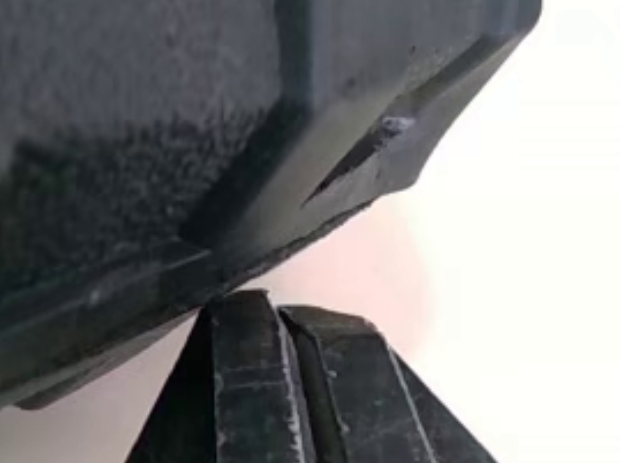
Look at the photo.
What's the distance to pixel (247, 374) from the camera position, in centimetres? 7.5 cm
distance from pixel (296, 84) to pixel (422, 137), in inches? 1.4 in
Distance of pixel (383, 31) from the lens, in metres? 0.069 m
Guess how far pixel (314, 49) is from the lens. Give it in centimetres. 6.4 cm
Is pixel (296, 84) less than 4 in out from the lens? yes
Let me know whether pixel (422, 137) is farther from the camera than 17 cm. no
